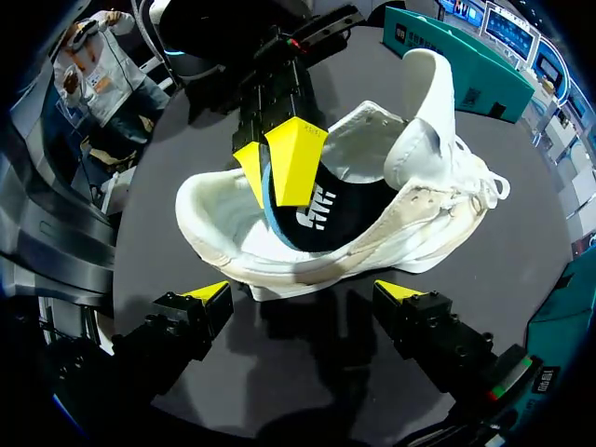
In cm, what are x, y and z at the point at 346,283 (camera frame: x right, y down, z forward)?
(4.1, 6.3, 17.0)

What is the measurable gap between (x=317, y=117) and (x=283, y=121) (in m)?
0.02

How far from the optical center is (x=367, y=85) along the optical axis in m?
0.29

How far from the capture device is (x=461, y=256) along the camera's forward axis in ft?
0.53

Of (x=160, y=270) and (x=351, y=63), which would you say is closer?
(x=160, y=270)

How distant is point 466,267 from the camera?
15.7 cm

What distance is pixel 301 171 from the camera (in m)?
0.09

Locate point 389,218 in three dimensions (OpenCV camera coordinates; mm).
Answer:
(39, 2, 83)

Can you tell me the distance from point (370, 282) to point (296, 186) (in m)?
0.13

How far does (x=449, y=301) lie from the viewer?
6.2cm

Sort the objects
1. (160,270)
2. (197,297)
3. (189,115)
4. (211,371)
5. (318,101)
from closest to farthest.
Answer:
(197,297), (211,371), (160,270), (318,101), (189,115)

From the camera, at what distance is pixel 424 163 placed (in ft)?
0.22

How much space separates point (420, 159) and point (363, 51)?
510 mm

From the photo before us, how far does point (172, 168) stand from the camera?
9.95 inches

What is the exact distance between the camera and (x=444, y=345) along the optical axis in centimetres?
4.2

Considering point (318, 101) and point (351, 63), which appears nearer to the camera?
point (318, 101)

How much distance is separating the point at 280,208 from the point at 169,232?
19.5cm

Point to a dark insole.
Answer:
[312,223]
